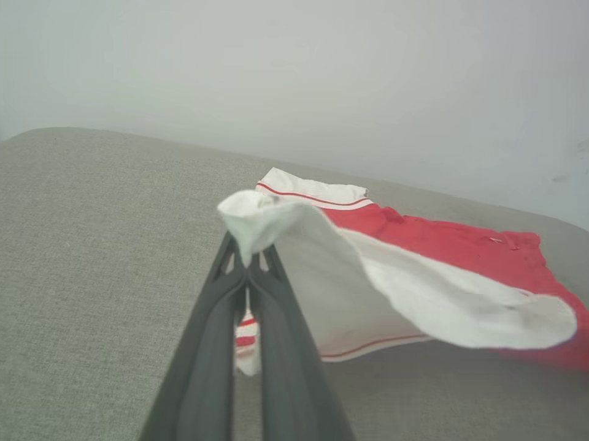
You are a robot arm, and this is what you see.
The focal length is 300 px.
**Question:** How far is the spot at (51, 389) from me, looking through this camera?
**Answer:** Along the camera's viewing axis, the spot at (51, 389) is 193mm out.

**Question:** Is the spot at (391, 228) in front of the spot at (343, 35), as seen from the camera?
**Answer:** yes

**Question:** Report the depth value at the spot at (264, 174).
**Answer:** In this image, the depth of the spot at (264, 174) is roughly 469mm.

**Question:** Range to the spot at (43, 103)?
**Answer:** The estimated depth of the spot at (43, 103) from the camera is 593mm.

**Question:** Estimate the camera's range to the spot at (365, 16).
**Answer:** Measured from the camera, the spot at (365, 16) is 537mm away.

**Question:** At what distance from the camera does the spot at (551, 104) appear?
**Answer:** Measured from the camera, the spot at (551, 104) is 665mm away.

